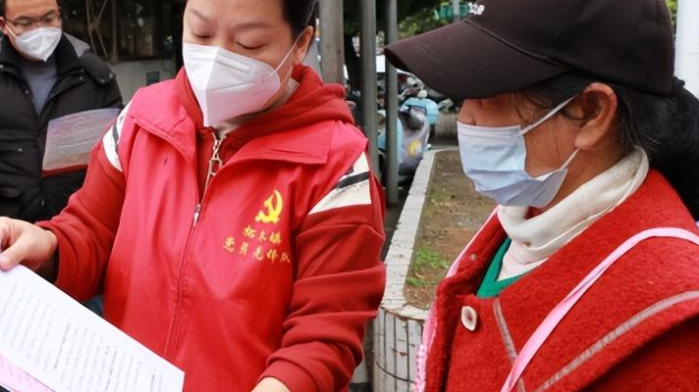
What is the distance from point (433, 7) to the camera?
909 inches

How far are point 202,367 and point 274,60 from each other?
2.05 ft

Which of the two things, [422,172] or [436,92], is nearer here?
[436,92]

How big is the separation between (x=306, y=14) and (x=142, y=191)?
0.50m

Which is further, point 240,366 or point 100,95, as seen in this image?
point 100,95

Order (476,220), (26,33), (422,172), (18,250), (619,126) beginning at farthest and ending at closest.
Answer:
(422,172) > (476,220) > (26,33) > (18,250) > (619,126)

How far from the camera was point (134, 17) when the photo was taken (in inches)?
315

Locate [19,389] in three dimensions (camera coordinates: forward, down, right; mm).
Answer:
(1092, 281, -478)

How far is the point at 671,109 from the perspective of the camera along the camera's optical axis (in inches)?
43.1

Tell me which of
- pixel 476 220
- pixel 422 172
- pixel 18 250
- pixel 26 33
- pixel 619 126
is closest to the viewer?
pixel 619 126

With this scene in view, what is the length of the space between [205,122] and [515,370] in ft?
2.83

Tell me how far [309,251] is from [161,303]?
0.32 m

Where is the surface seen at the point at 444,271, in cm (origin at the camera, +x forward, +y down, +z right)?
(460, 44, 55)

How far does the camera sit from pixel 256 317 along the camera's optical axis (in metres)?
1.49

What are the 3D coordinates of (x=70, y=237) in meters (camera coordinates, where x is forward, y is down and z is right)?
(1.60, 0.09, -0.59)

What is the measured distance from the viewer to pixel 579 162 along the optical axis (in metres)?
1.15

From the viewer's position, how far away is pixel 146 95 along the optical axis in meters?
1.69

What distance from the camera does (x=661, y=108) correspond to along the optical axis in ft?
3.55

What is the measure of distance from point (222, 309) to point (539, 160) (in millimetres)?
664

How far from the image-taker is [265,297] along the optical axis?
1483 millimetres

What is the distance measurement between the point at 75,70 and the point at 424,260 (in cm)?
246

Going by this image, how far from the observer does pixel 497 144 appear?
3.93 feet
